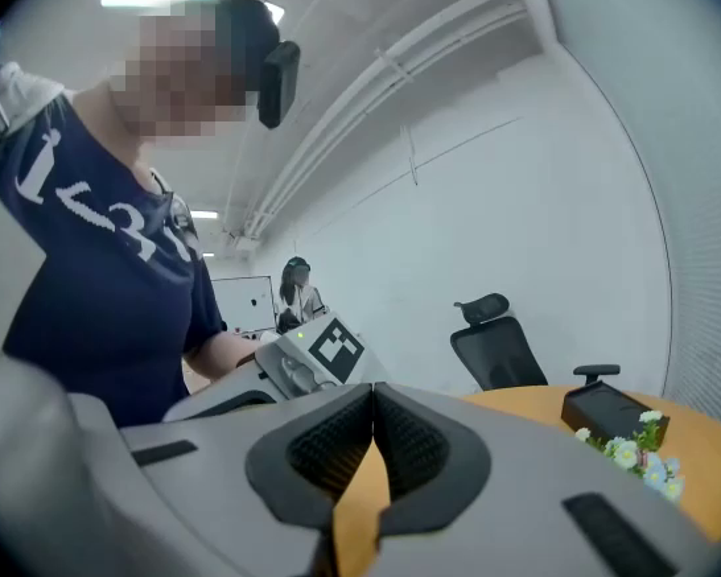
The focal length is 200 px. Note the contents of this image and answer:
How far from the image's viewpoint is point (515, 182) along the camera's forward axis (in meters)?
0.955

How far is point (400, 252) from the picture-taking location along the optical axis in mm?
1721

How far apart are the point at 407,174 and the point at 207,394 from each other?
1904mm

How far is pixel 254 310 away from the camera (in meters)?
3.159

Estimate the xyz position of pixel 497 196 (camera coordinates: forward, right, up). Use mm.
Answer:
(1063, 883, 607)

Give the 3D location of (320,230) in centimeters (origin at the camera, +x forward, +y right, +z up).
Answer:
(271.8, -56.8, 81.2)

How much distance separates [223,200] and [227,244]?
5.925 ft

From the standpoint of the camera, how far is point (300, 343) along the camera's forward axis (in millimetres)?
174

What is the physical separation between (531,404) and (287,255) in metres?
3.874

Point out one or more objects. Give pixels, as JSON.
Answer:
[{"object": "black box", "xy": [613, 409]}]

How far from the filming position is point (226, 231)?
433.3cm

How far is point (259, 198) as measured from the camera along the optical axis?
3388 mm

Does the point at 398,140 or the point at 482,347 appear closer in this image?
the point at 482,347

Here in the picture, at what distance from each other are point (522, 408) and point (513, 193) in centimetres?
120.6

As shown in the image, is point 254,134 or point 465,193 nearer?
point 465,193

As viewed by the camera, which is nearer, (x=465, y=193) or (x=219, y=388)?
(x=219, y=388)

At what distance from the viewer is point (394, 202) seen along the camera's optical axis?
173.3 centimetres

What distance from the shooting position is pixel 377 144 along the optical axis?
72.13 inches
